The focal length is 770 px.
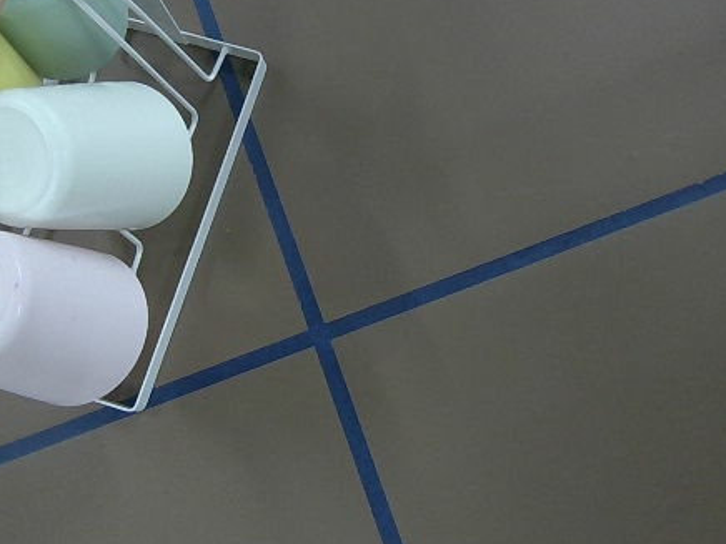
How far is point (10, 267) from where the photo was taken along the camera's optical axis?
30.1cm

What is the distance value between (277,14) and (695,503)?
37.4 centimetres

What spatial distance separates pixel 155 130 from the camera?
359 mm

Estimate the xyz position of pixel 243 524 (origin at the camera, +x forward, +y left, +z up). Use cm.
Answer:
(43.4, 6.6, -13.9)

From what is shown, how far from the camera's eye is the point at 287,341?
450 mm

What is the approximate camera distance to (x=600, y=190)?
0.449m

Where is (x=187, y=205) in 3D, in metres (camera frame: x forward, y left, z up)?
(0.469, 0.107, 0.041)

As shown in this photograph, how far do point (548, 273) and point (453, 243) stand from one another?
5.6 cm

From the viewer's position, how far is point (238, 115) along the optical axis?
478 millimetres

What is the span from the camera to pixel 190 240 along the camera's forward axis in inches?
18.32

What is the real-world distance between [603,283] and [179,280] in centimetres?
24.6

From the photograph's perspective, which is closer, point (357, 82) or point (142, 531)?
point (142, 531)

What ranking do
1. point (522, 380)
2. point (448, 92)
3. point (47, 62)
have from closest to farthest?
point (47, 62) < point (522, 380) < point (448, 92)

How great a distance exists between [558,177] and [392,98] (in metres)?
0.110

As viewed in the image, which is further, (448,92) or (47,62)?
(448,92)

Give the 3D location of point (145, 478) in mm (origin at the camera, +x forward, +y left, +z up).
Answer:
(443, 123, -117)

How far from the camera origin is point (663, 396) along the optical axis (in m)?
0.426

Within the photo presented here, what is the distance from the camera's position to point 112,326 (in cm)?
34.6

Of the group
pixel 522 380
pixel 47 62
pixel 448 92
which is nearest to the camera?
pixel 47 62

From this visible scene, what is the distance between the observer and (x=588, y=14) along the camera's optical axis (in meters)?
0.469

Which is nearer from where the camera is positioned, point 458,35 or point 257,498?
point 257,498

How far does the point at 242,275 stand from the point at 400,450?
0.136m

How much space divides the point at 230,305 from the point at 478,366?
148 mm
